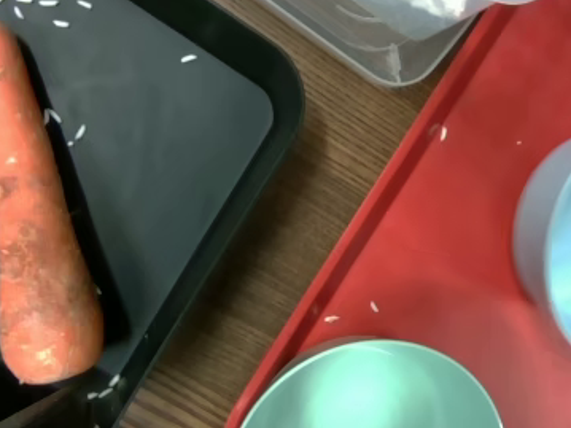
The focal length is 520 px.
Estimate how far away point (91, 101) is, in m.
0.226
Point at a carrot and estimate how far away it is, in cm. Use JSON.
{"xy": [50, 319], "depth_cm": 19.9}
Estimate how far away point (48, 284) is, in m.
0.201
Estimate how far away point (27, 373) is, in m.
0.200
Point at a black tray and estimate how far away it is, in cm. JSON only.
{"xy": [169, 166], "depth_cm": 23.5}
